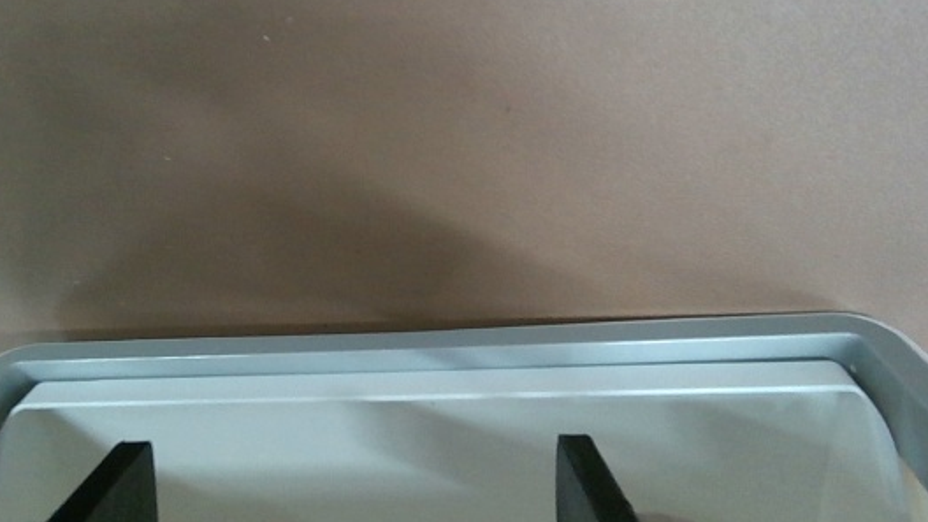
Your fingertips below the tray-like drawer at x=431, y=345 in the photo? Yes.
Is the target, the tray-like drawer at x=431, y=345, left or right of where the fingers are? Right.
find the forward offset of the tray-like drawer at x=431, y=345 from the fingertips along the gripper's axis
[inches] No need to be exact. Approx. 2 inches.
